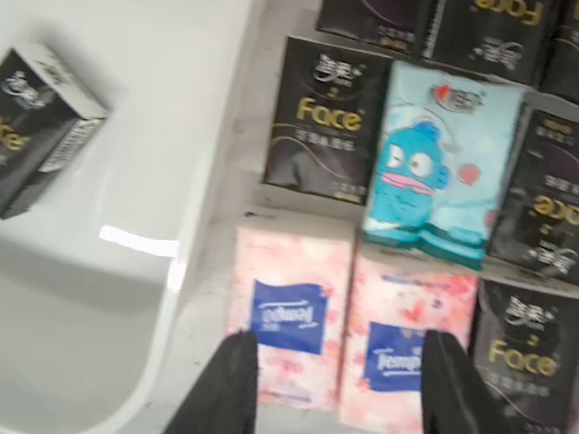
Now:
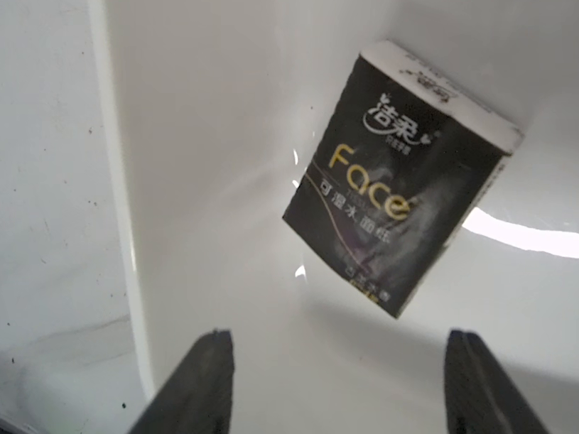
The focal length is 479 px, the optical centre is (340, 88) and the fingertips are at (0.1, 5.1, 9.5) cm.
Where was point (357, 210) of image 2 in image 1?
out of view
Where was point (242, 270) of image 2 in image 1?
out of view
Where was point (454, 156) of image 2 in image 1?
[55, 115]
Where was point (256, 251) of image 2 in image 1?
out of view
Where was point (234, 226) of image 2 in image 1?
out of view
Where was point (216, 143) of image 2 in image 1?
out of view
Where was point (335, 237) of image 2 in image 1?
out of view
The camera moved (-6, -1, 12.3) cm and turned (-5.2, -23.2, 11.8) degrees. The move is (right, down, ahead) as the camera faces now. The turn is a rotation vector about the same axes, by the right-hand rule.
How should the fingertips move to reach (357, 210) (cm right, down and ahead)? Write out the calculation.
In image 1: out of view, so can't triangulate
Estimated depth ≈ 13.9 cm
Right of the camera ≈ 0.5 cm
Down from the camera ≈ 3.3 cm
From the fingertips = (right, down, depth) - fingertips = (0.5, 3.3, 13.9) - (0.1, 5.1, 9.5) = (0.4, -1.8, 4.4) cm
Between the fingers? no
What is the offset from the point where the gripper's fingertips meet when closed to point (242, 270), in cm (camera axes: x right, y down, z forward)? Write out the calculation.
In image 1: out of view, so can't triangulate
Estimated depth ≈ 16.1 cm
Right of the camera ≈ -3.3 cm
Down from the camera ≈ 5.7 cm
From the fingertips = (right, down, depth) - fingertips = (-3.3, 5.7, 16.1) - (0.1, 5.1, 9.5) = (-3.4, 0.6, 6.6) cm
Between the fingers? no
